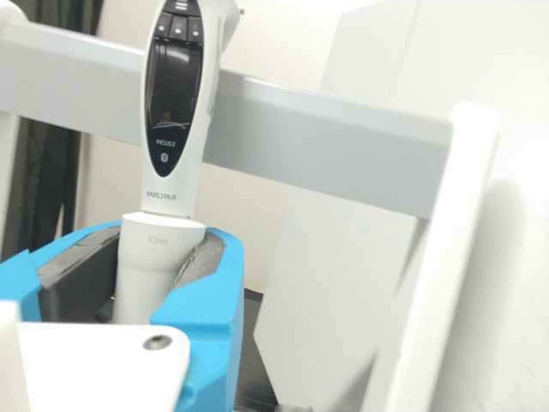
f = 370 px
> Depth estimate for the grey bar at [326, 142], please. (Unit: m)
0.19 m
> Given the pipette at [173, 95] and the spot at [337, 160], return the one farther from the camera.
the spot at [337, 160]
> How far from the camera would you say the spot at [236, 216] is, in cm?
90 cm
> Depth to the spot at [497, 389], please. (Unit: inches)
8 in
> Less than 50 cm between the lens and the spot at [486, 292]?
yes
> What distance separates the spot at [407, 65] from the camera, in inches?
12 in
